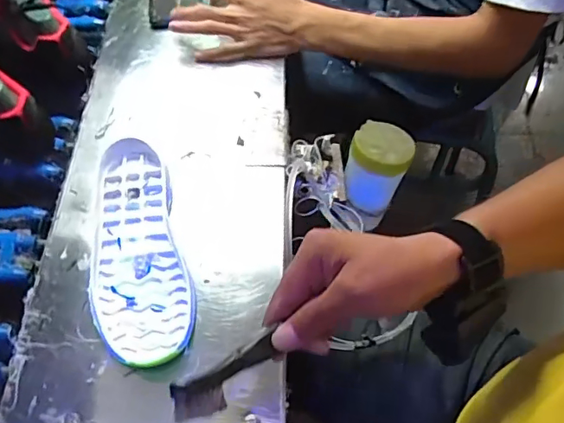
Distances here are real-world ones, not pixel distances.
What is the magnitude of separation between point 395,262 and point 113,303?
0.268m

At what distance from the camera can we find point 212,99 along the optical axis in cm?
63.4

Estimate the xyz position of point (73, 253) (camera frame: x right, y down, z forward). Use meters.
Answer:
(-0.206, 0.041, 0.508)

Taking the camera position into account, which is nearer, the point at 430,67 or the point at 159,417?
the point at 159,417

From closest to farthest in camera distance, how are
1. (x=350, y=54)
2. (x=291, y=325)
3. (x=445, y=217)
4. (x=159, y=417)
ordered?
1. (x=291, y=325)
2. (x=159, y=417)
3. (x=350, y=54)
4. (x=445, y=217)

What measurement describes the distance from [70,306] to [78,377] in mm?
69

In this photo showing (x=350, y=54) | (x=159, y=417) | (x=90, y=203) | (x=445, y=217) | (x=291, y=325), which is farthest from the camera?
(x=445, y=217)

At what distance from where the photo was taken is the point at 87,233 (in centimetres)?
51.7

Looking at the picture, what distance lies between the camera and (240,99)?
62.7 centimetres

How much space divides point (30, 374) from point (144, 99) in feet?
1.098

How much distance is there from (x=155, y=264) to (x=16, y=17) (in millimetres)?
369

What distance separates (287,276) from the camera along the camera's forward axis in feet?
1.192

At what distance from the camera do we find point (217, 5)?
654 mm

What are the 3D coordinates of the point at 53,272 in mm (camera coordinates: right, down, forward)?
(-222, 60, 498)

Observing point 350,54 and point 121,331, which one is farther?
point 350,54

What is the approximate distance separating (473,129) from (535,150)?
2.663ft

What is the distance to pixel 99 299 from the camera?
471 mm

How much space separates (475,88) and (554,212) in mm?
430

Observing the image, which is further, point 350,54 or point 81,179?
point 350,54

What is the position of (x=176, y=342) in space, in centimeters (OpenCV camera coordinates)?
(-9.3, 11.4, 44.7)

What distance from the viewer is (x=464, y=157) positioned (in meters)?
0.902

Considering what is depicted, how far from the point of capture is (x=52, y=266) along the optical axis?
0.501 metres

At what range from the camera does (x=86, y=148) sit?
0.586 m
